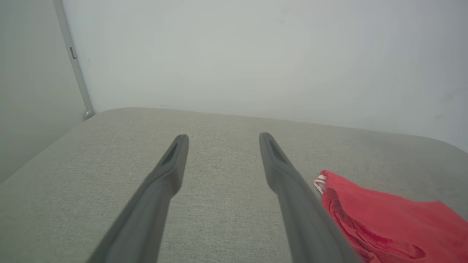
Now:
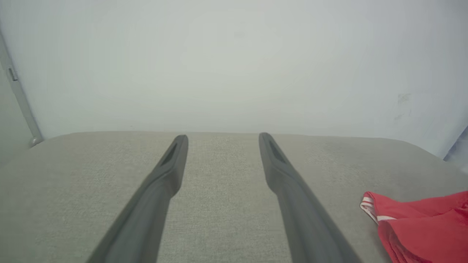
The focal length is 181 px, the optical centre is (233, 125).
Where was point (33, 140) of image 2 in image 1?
[87, 112]
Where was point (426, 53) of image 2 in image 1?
out of view
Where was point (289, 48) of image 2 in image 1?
[329, 36]
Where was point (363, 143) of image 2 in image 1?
[400, 137]
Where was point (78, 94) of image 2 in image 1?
[127, 73]
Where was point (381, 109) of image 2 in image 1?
[422, 106]
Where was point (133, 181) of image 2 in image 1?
hidden
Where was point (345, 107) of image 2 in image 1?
[383, 101]
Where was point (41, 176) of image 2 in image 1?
[106, 139]
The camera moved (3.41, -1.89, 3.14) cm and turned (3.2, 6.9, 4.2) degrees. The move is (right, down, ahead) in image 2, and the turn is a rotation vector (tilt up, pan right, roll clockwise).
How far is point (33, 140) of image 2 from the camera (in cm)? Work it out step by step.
Match in image 1: (87, 112)
Lens distortion: too large to triangulate
Depth ≈ 58.3 cm
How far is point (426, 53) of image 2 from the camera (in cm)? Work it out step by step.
Match in image 1: out of view, so can't triangulate
Depth ≈ 63.3 cm
